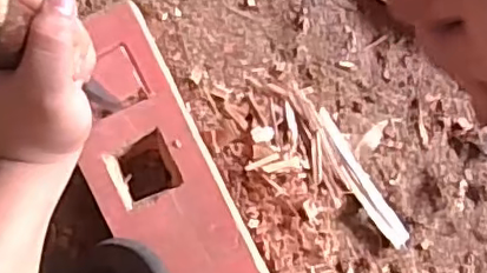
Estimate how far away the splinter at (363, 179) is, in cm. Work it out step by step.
Endpoints: (318, 112), (406, 244)
Real size ≈ 14.7 cm
Apparent size = √((406 - 318)² + (244 - 112)²) = 159 px
Focal length ≈ 680 px
Depth = focal length · real size / apparent size = 680 · 14.7 / 159 = 62.9 cm
